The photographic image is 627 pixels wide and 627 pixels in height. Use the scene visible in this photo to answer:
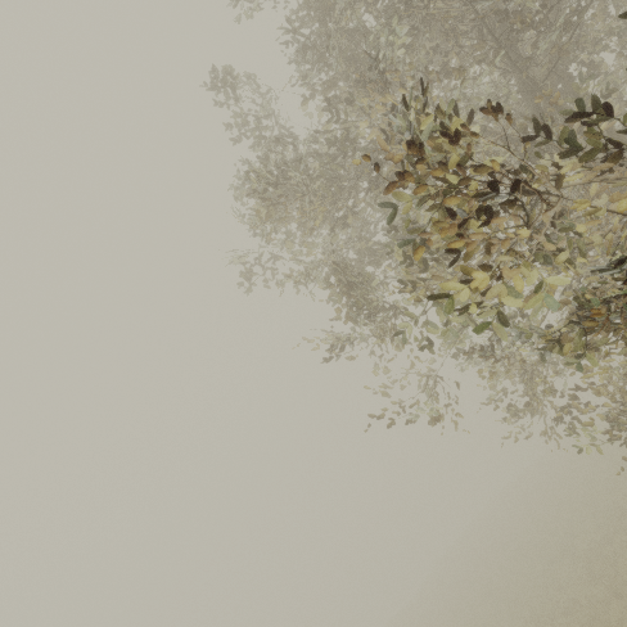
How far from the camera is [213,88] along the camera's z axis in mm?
7296

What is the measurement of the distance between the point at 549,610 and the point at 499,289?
19466mm

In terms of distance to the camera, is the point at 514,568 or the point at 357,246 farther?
the point at 514,568

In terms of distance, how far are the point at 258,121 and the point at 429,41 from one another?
3457 millimetres

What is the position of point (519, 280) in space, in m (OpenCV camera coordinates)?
(1.24, -0.20, 2.43)

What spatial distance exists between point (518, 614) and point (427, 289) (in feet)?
67.4

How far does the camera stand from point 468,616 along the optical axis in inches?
949

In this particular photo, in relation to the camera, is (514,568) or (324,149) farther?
(514,568)

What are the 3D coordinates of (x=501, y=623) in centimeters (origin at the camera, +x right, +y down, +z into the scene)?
(842, 1377, 1825)

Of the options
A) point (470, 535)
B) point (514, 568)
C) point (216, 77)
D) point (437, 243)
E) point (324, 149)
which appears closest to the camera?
point (437, 243)

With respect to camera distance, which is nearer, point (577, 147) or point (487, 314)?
point (487, 314)

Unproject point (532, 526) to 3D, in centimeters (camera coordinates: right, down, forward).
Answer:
(1428, 1376, 2648)

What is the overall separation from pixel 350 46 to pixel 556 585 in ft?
70.4

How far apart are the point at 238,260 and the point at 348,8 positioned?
4.71 meters

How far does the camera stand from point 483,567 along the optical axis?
28.8 m

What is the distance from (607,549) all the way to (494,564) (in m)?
12.4

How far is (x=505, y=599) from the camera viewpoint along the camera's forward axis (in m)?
20.4

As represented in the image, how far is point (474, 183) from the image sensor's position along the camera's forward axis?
2.74m

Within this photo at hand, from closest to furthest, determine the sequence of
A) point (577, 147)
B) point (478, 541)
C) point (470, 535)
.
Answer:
point (577, 147) < point (478, 541) < point (470, 535)
